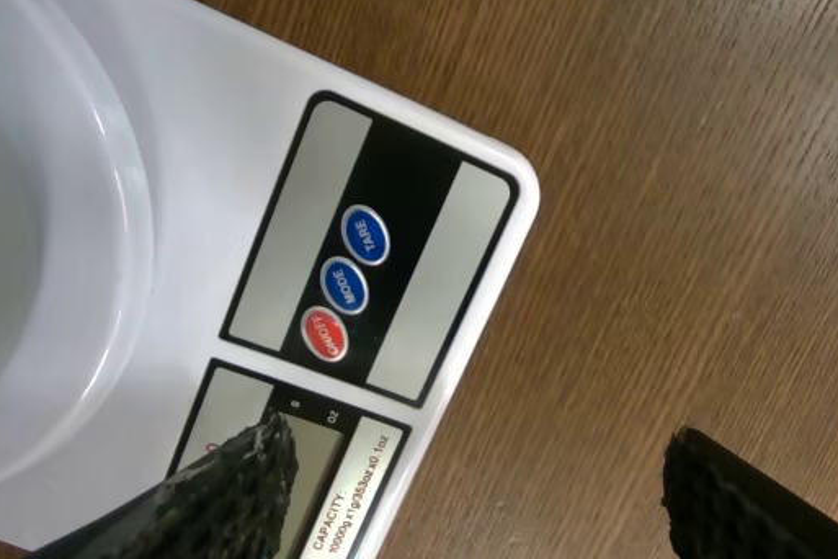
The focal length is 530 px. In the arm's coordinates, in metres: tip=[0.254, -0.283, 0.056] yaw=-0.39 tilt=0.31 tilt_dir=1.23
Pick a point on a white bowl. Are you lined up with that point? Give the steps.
White bowl: pixel (57, 201)
Spot straight below the gripper: (489, 346)
Error right in the image ≈ -0.091 m
Error up in the image ≈ 0.044 m
Image right, in the arm's axes = (cos(yaw), sin(yaw)) = (cos(-0.39), sin(-0.39)) = (0.925, -0.380)
Image up, in the arm's axes = (-sin(yaw), cos(yaw)) = (0.380, 0.925)
Move = error right · image right + error up · image up = -0.091 · (0.925, -0.380) + 0.044 · (0.380, 0.925) = (-0.067, 0.075) m
Goal = tip + move = (0.254, -0.283) + (-0.067, 0.075) = (0.187, -0.208) m
Length of the move = √((-0.067)² + 0.075²) = 0.101 m
Lined up (within 0.02 m)? 0.101 ≥ 0.02, so no
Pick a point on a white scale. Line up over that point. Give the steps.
White scale: pixel (265, 224)
Spot straight below the gripper: (489, 346)
Error right in the image ≈ -0.056 m
Error up in the image ≈ 0.038 m
Image right, in the arm's axes = (cos(yaw), sin(yaw)) = (cos(-0.39), sin(-0.39)) = (0.925, -0.380)
Image up, in the arm's axes = (-sin(yaw), cos(yaw)) = (0.380, 0.925)
Move = error right · image right + error up · image up = -0.056 · (0.925, -0.380) + 0.038 · (0.380, 0.925) = (-0.037, 0.056) m
Goal = tip + move = (0.254, -0.283) + (-0.037, 0.056) = (0.217, -0.227) m
Length of the move = √((-0.037)² + 0.056²) = 0.067 m
Already lined up (within 0.02 m)? 0.067 ≥ 0.02, so no
